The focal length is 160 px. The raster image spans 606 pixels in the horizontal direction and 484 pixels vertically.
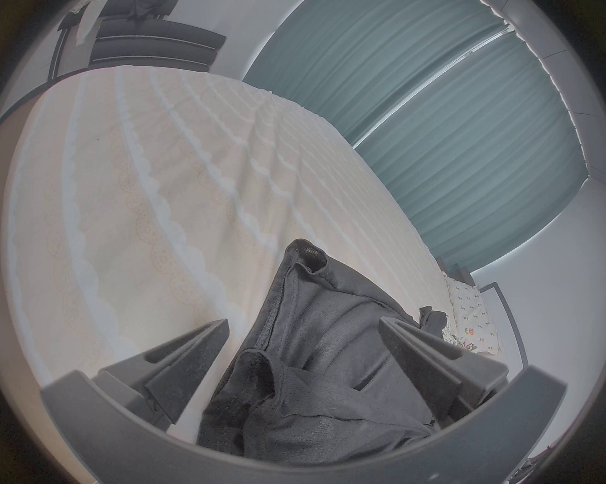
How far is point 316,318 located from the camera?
0.158 meters

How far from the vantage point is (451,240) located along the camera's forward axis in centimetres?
129.8

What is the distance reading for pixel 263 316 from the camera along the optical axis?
0.408 feet

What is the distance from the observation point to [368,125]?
1.190 m

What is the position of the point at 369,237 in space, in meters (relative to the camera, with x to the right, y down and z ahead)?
(0.158, -0.011, 0.369)

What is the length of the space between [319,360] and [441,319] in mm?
494

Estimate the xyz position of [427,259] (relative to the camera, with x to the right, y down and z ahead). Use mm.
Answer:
(797, 107, 883)

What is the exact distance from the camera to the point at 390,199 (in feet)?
3.089

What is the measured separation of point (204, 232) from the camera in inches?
5.28

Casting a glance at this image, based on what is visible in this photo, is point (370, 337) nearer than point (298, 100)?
Yes

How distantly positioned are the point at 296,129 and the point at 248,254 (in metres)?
0.466

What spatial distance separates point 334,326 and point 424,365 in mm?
131

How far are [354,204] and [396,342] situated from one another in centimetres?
39.2

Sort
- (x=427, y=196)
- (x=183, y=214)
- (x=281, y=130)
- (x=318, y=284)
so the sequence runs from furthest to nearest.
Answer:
(x=427, y=196) > (x=281, y=130) > (x=318, y=284) > (x=183, y=214)

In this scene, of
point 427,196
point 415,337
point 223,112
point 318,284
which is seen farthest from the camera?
point 427,196

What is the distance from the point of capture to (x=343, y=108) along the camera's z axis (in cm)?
119.8

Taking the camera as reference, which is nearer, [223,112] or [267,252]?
[267,252]

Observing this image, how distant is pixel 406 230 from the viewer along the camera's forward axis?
31.71 inches

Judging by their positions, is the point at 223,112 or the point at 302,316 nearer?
the point at 302,316

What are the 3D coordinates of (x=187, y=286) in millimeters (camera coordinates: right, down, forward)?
(-87, 33, 105)

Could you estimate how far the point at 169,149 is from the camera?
0.143 meters

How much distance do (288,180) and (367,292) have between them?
219 millimetres

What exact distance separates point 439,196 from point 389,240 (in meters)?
1.264
